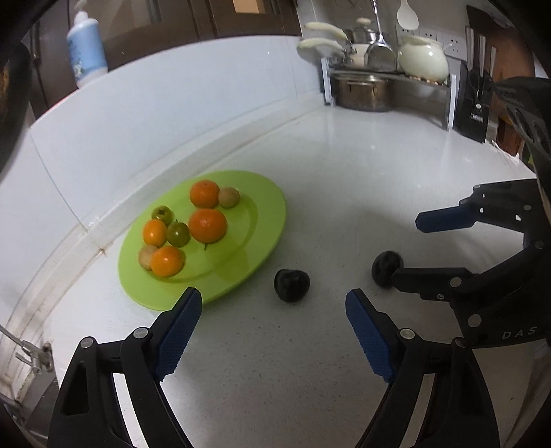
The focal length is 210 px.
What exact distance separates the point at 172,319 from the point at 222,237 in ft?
0.496

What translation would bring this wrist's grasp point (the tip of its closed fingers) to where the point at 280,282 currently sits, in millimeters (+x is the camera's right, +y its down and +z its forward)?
(6, 2, 27)

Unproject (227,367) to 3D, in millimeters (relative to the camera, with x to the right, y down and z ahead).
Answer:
(-34, 101, 134)

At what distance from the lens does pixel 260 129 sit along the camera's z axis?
43.6 cm

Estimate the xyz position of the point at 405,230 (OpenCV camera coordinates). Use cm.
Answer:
(14.1, -0.4, 19.4)

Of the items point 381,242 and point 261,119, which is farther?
point 261,119

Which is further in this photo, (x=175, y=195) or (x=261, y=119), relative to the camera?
(x=261, y=119)

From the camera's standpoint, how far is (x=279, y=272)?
16.5 centimetres

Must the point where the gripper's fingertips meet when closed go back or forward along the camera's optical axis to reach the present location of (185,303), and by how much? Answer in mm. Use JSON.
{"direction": "back", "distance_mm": 37}

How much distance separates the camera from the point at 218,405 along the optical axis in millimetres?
113

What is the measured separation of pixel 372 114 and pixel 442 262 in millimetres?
503

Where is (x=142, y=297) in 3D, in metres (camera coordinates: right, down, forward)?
(-0.127, 0.062, 0.170)

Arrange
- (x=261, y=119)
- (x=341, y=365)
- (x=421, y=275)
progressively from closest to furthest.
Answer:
(x=421, y=275) → (x=341, y=365) → (x=261, y=119)

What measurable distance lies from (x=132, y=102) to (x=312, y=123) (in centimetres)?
39.9

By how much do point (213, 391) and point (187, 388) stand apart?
0.076ft

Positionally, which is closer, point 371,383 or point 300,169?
point 371,383

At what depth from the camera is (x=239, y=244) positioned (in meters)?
0.213

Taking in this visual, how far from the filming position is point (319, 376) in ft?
0.394

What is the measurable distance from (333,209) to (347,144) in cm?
19.4

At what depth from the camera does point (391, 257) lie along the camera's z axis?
0.148m

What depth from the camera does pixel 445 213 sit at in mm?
124

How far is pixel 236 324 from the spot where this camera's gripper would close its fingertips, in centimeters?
5.7

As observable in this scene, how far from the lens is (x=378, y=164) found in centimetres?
29.0

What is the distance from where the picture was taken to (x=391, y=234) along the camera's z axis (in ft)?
0.635

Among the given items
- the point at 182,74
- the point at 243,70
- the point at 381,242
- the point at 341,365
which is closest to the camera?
the point at 341,365

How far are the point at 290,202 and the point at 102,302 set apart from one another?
27.6cm

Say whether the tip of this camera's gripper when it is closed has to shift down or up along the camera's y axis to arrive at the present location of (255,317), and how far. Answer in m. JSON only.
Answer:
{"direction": "down", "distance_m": 0.033}
